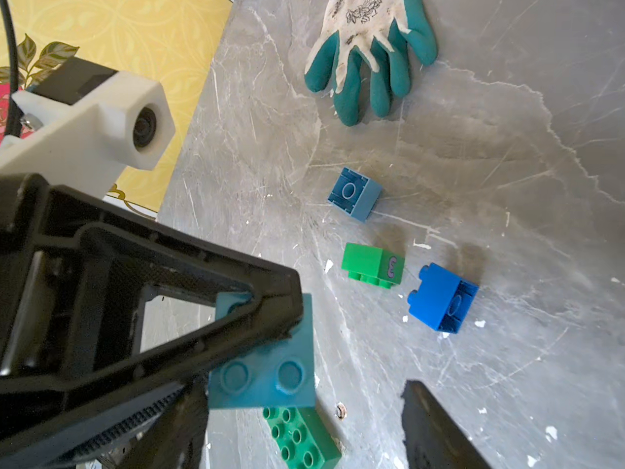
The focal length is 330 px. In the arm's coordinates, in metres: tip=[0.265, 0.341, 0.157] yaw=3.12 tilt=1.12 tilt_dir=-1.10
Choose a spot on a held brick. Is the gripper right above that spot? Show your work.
Held brick: at (262, 373)
Where the gripper would land: (479, 394)
Error right in the picture ≈ -0.012 m
Error up in the picture ≈ 0.006 m
Picture right, in the arm's axes = (cos(yaw), sin(yaw)) = (cos(3.12), sin(3.12)) = (-1.000, 0.022)
Picture up, in the arm's axes = (-sin(yaw), cos(yaw)) = (-0.022, -1.000)
Move = error right × picture right + error up × picture up = -0.012 × (-1.000, 0.022) + 0.006 × (-0.022, -1.000) = (0.012, -0.006) m
New position = tip + move = (0.265, 0.341) + (0.012, -0.006) = (0.277, 0.335) m
Distance to move = √(0.012² + (-0.006)²) = 0.013 m
Lined up (within 0.02 m)? 0.013 < 0.02, so yes
